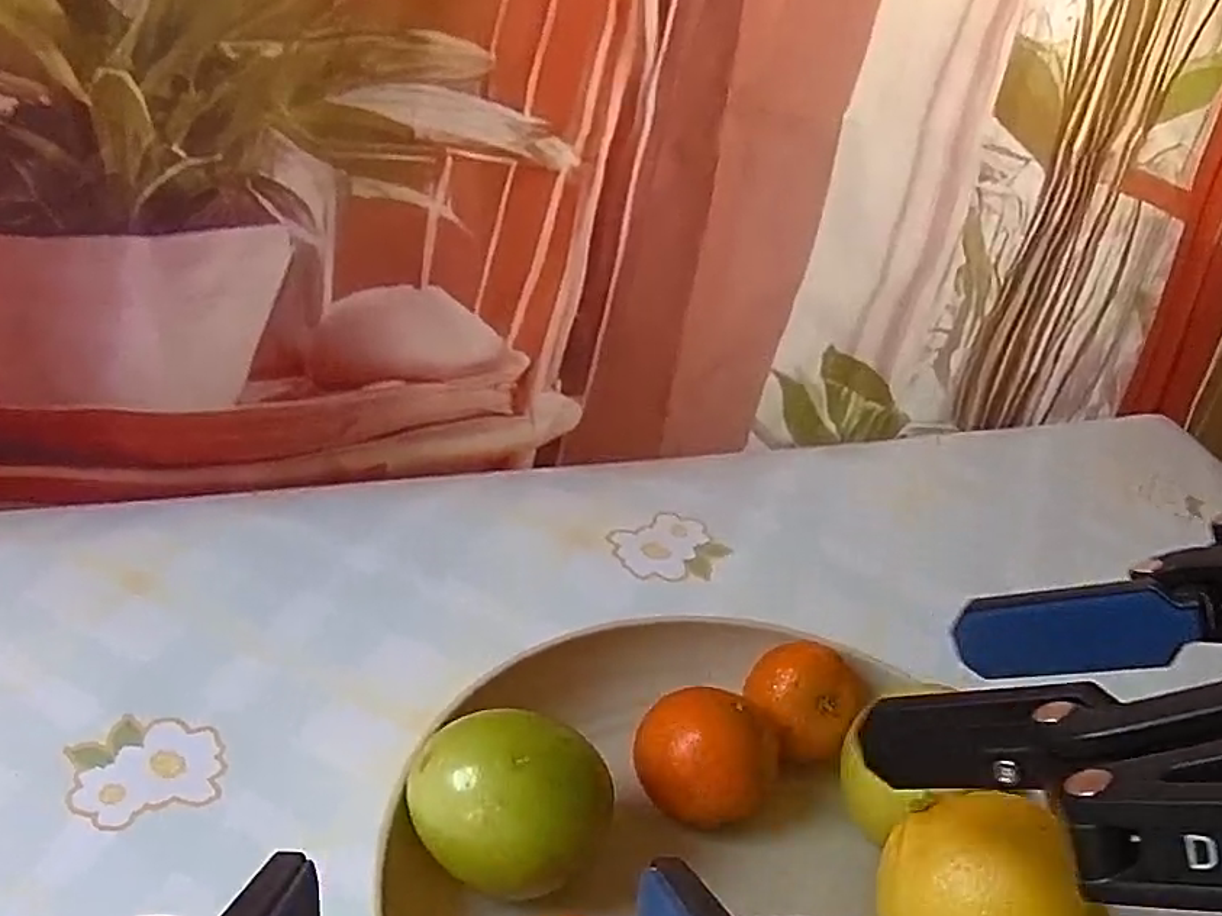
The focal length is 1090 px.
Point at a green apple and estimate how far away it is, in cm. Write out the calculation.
Location: (505, 796)
Endpoints: (430, 740), (586, 858)
Size in the image = √((586 − 430)² + (858 − 740)²) = 196 px
True size ≈ 4.6 cm
Depth = focal length × true size ÷ size in the image = 1090 × 4.6 ÷ 196 = 25.6 cm
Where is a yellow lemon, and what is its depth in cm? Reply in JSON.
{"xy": [971, 868], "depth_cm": 22.8}
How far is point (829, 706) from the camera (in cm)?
29.3
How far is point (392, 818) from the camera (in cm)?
25.1
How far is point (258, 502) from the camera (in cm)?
39.0
